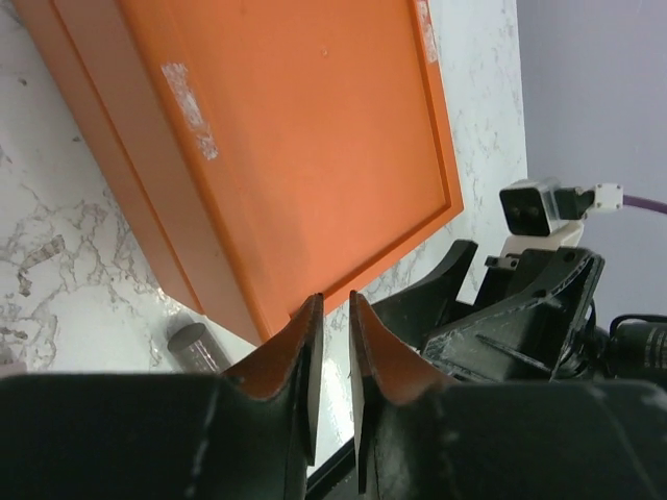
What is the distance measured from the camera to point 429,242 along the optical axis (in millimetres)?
497

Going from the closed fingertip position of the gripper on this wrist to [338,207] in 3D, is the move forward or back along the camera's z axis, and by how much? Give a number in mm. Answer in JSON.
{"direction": "forward", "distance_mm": 51}

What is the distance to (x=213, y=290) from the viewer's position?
20.2cm

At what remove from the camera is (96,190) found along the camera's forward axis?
0.842 ft

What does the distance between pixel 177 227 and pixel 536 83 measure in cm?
64.4

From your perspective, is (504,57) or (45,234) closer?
(45,234)

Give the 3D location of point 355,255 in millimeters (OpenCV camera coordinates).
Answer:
(8, 2, 212)

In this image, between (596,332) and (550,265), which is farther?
(596,332)

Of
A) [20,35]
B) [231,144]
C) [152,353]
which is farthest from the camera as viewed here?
[152,353]

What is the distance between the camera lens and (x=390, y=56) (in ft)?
0.695

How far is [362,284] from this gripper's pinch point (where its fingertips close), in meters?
0.065

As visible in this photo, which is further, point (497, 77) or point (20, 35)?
point (497, 77)

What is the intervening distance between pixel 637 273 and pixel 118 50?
769 mm

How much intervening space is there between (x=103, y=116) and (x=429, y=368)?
7.54 inches

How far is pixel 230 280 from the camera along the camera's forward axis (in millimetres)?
176

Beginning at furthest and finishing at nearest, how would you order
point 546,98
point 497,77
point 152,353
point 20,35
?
point 546,98, point 497,77, point 152,353, point 20,35

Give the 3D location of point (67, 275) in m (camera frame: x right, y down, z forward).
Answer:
(-0.169, 0.015, 0.251)

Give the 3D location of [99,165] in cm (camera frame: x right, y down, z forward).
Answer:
(-14.7, -5.3, 24.8)

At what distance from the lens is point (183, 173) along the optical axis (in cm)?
15.6

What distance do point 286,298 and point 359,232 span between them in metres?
0.053

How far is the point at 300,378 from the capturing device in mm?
83

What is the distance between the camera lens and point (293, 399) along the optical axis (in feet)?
0.234

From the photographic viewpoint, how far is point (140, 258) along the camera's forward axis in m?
0.279

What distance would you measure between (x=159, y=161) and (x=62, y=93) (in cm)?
12.2

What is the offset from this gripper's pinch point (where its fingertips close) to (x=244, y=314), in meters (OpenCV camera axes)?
(-0.041, 0.010, 0.035)

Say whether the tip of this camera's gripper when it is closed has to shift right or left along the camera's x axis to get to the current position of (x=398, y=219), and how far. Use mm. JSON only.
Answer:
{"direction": "right", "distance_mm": 35}

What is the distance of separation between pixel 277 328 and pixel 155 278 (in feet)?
0.491
